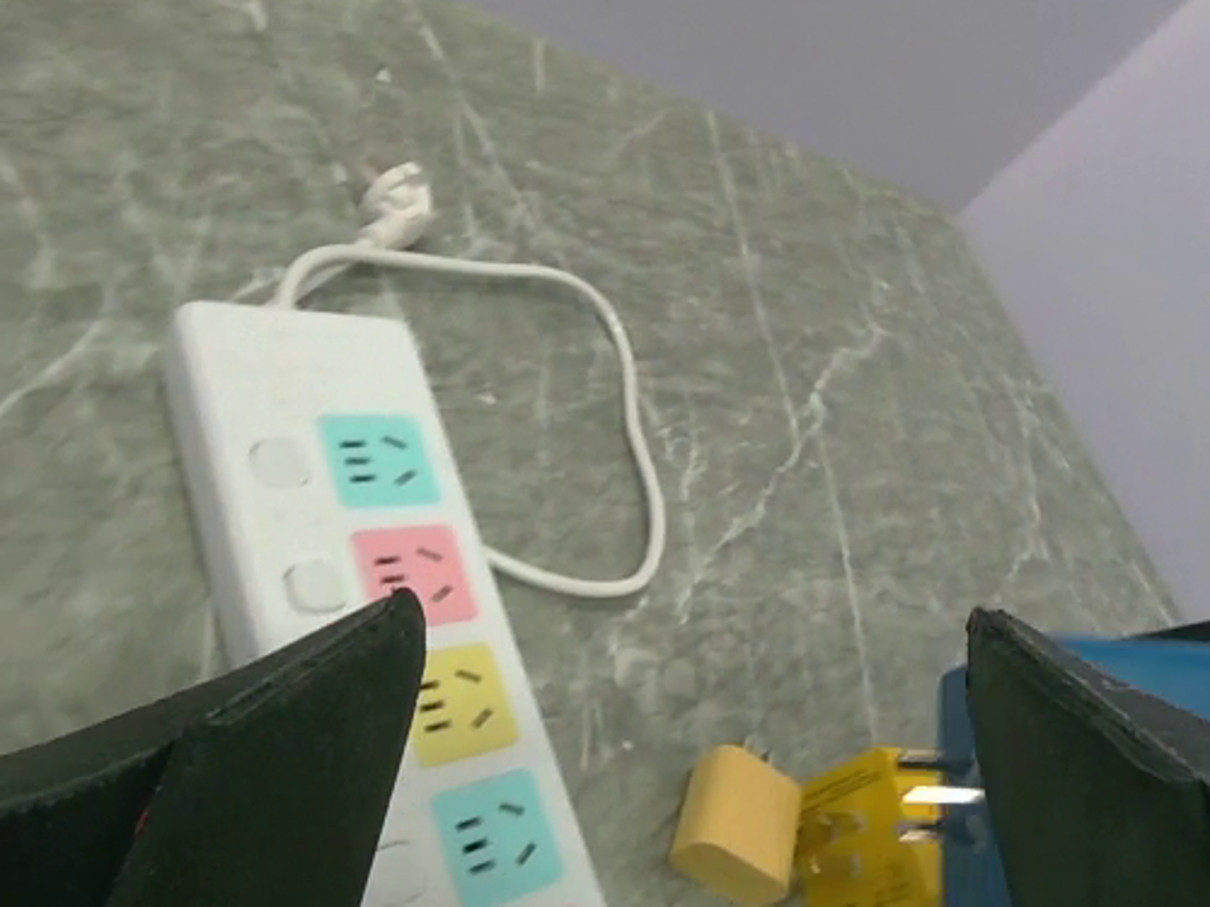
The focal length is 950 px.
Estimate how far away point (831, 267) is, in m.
0.694
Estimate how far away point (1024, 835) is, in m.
0.119
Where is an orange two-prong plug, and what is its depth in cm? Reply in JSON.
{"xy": [736, 838], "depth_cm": 33.0}
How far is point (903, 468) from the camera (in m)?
0.603
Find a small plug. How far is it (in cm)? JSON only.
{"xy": [398, 201], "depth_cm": 39.7}
